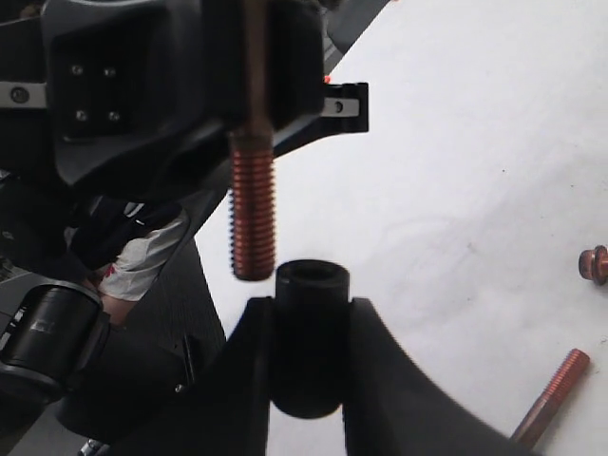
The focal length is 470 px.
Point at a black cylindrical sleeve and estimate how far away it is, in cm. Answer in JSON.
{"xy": [312, 332], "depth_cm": 10.6}
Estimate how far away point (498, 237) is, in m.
0.299
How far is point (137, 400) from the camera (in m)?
0.429
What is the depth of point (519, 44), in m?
0.401
